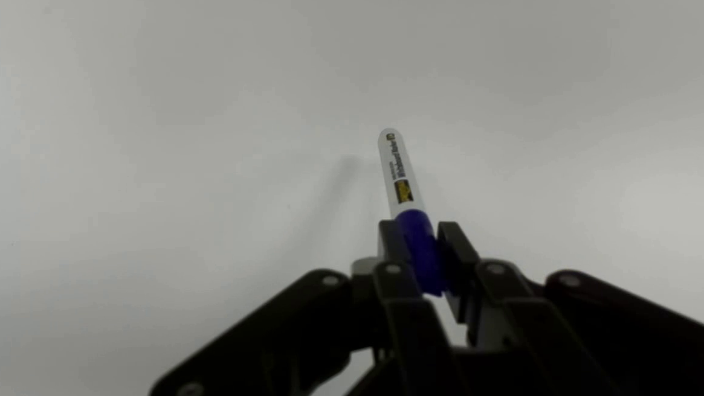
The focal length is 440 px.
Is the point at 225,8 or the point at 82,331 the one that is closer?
the point at 82,331

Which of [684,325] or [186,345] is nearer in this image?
[684,325]

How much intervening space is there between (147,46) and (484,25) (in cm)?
23.7

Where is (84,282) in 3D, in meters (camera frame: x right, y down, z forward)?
(-0.165, 0.052, 0.270)

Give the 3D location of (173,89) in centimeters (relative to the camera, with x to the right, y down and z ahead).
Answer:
(-11.8, -7.1, 29.0)

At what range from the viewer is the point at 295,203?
0.974ft

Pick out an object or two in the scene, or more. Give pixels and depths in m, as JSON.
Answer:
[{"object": "marker", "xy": [406, 192], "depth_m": 0.193}]

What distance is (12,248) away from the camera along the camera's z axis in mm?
265

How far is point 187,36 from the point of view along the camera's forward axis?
0.294 meters

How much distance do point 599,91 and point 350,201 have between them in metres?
0.211

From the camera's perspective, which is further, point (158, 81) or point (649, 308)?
point (158, 81)

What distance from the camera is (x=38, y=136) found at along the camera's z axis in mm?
273

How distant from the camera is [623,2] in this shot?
1.156 feet

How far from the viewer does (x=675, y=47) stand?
0.357 m

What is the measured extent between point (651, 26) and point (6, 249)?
1.584ft

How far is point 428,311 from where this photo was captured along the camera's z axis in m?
0.100

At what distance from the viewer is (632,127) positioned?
1.130 ft

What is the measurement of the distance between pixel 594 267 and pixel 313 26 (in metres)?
0.266
